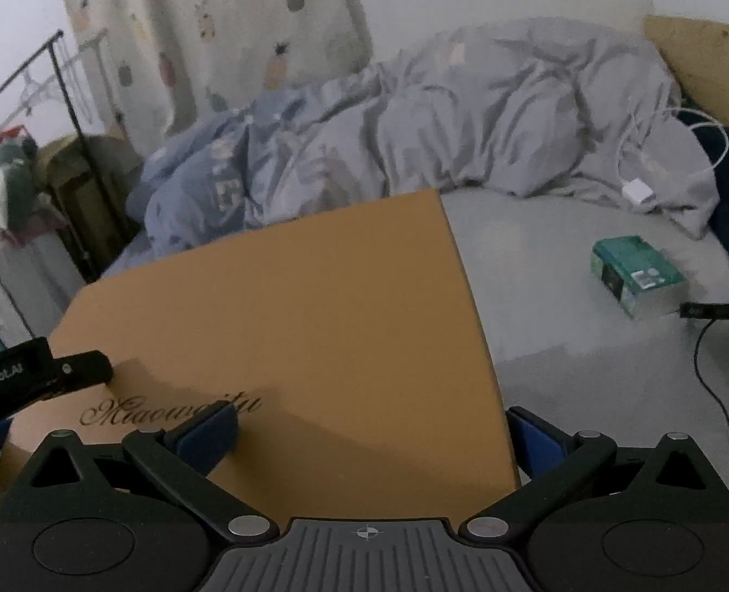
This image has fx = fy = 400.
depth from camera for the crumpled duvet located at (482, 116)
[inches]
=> 32.4 in.
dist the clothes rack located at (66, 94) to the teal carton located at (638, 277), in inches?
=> Somewhere around 71.0 in.
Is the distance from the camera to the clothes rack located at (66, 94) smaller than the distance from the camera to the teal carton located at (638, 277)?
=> Nope
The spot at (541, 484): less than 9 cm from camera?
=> Yep
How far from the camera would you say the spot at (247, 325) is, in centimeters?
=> Approximately 16.4 cm.
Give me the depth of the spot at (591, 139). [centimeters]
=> The camera is 76.3 cm from the spot at (591, 139).
